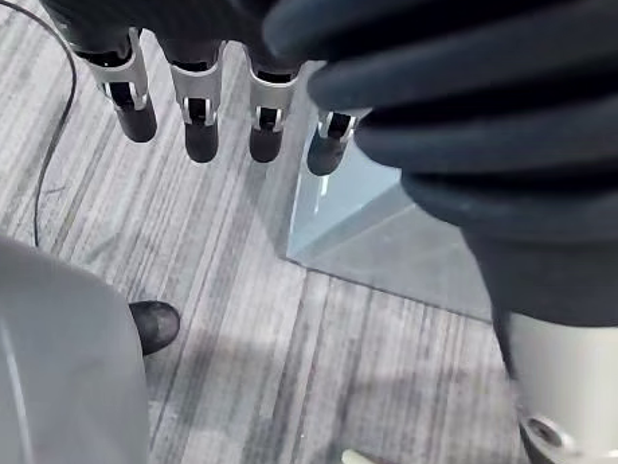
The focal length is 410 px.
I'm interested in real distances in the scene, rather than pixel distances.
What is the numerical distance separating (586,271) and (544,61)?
4.5 centimetres

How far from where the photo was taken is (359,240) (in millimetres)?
437

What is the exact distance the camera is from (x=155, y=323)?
20.95 inches

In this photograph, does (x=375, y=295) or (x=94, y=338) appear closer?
(x=94, y=338)

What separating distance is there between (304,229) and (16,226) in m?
0.383

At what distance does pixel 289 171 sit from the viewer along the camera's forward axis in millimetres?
648

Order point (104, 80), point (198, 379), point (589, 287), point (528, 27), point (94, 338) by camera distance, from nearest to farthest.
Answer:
point (528, 27) < point (589, 287) < point (104, 80) < point (94, 338) < point (198, 379)

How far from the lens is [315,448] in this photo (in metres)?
0.571

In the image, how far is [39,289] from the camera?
0.145 metres

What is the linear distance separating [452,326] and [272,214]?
0.337 m

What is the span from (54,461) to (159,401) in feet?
1.445

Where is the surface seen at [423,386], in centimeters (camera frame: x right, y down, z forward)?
(17.0, 23.1, 63.4)

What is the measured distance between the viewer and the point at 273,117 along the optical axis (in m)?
0.153

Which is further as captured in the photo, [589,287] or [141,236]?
[141,236]

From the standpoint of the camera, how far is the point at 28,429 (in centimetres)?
11.9

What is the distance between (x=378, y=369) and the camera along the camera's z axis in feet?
2.033

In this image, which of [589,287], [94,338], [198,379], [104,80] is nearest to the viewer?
[589,287]

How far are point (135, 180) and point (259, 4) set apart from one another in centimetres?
57.4

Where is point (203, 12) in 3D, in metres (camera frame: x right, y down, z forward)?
(-0.017, -0.035, 0.063)

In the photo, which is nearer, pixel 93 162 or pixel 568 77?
pixel 568 77

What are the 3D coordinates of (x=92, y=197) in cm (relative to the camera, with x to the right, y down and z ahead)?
(-30.6, -4.9, 55.5)

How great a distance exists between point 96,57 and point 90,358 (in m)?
0.115

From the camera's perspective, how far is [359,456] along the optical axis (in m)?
0.562
